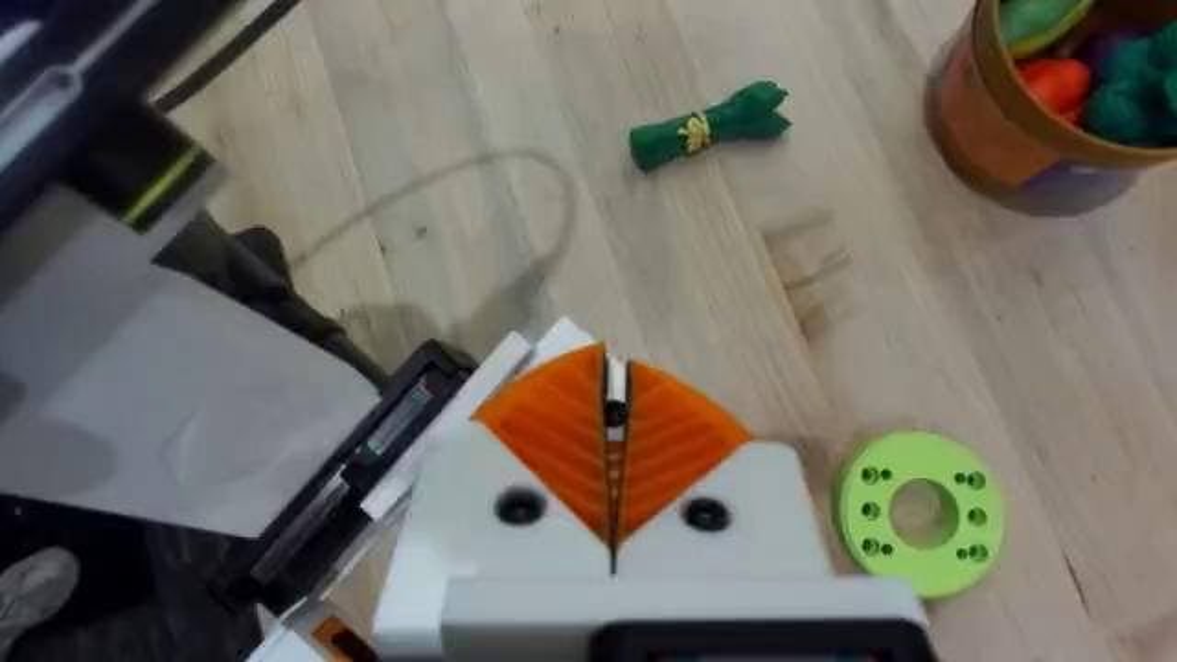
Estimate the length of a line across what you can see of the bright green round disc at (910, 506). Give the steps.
Real span ≈ 9.0 cm
Endpoints: (842, 476), (998, 546)
Span in the image = sqrt((998 - 842)^2 + (546 - 476)^2) = 171 px
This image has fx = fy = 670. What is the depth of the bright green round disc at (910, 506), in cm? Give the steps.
Distance = focal length * real span / span in the image = 670 * 9.0 / 171 = 35.3 cm
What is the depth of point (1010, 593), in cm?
38.0
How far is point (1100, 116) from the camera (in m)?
0.350
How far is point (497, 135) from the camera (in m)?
0.438
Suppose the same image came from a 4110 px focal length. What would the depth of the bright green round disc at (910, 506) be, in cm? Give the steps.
Distance = focal length * real span / span in the image = 4110 * 9.0 / 171 = 216.3 cm
